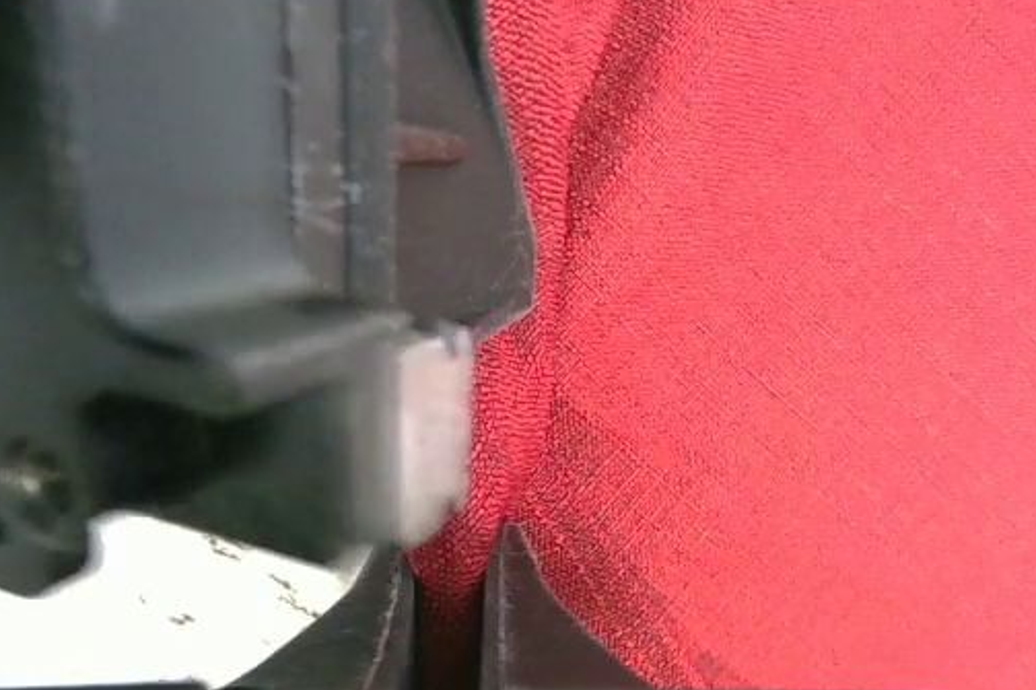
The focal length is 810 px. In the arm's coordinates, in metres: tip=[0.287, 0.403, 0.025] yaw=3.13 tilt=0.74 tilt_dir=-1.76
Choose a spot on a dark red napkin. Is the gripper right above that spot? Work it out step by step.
Dark red napkin: at (814, 404)
Where the gripper would land: (456, 535)
Offset right in the picture ≈ 0.073 m
Offset up in the picture ≈ 0.023 m
Picture right, in the arm's axes = (cos(yaw), sin(yaw)) = (cos(3.13), sin(3.13)) = (-1.000, 0.012)
Picture up, in the arm's axes = (-sin(yaw), cos(yaw)) = (-0.012, -1.000)
Move = offset right × picture right + offset up × picture up = 0.073 × (-1.000, 0.012) + 0.023 × (-0.012, -1.000) = (-0.073, -0.022) m
Target = tip + move = (0.287, 0.403) + (-0.073, -0.022) = (0.214, 0.381) m
Distance to move = √((-0.073)² + (-0.022)²) = 0.076 m
Lined up (within 0.02 m)? 0.076 ≥ 0.02, so no
